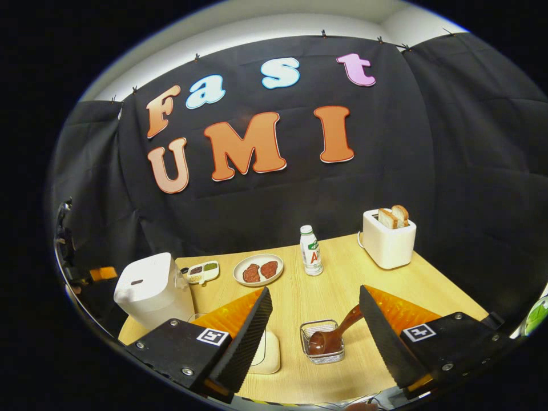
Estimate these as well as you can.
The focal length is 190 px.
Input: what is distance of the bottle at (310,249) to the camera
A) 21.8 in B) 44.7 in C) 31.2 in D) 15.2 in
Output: A
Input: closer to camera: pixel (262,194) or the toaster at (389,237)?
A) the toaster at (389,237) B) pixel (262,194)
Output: A
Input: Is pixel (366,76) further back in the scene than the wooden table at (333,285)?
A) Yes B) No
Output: A
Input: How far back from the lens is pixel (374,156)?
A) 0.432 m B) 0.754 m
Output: B
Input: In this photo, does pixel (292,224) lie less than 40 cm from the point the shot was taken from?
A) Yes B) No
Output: B
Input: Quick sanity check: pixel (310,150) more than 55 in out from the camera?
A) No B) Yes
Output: A
